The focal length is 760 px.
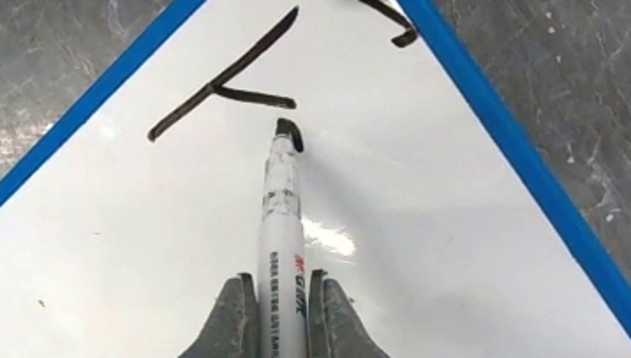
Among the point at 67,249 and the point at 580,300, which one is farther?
the point at 67,249

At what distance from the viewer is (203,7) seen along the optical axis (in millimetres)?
193

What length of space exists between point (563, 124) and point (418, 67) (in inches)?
7.79

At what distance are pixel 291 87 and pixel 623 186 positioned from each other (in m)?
0.221

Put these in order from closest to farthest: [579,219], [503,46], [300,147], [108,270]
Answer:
1. [579,219]
2. [300,147]
3. [108,270]
4. [503,46]

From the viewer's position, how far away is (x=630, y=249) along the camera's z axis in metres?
0.347

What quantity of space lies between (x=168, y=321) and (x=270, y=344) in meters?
0.126

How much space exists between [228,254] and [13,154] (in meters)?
0.141

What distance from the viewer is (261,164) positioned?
7.78 inches

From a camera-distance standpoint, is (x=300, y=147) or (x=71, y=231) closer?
(x=300, y=147)

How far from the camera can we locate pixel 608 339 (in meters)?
0.172

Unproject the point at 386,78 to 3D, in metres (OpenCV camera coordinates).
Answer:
(0.016, -0.023, 0.178)

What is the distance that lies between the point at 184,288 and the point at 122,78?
0.202 ft

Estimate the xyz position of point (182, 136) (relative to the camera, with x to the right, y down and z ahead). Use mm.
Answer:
(-36, -11, 205)

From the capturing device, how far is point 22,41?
31.5cm

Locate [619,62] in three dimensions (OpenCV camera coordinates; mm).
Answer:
(142, -54, 361)

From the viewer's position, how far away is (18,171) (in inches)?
9.26

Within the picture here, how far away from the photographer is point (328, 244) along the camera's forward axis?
195 mm

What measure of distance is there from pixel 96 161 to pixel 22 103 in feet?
0.360

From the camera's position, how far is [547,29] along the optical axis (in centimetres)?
35.7

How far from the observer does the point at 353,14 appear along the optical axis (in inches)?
6.99

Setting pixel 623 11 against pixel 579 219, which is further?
pixel 623 11

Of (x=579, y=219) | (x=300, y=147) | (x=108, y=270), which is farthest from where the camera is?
(x=108, y=270)
